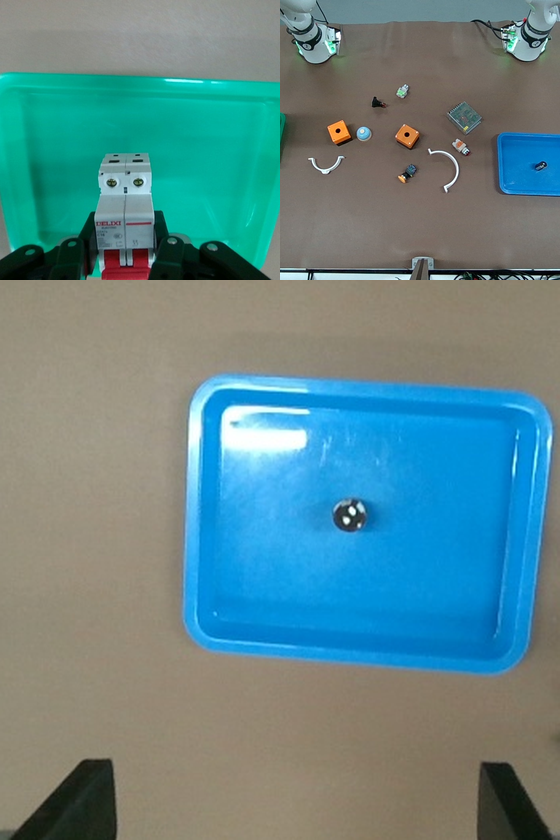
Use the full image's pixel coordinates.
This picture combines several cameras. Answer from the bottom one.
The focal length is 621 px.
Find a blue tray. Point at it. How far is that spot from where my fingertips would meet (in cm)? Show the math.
Where the fingertips would meet: pixel (296, 796), depth ≈ 16.4 cm
Blue tray: pixel (236, 604), depth ≈ 62.4 cm
Forward = object depth - fingertip depth = 62.4 - 16.4 = 46.0 cm
Right of the fingertips ≈ -8.9 cm
Down from the fingertips ≈ -2.0 cm
Total distance = sqrt(forward^2 + right^2 + down^2) = sqrt(46.0^2 + (-8.9)^2 + (-2.0)^2) = 46.9 cm
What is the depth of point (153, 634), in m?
0.634
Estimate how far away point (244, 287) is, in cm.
58.0
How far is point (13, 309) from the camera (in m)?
0.594
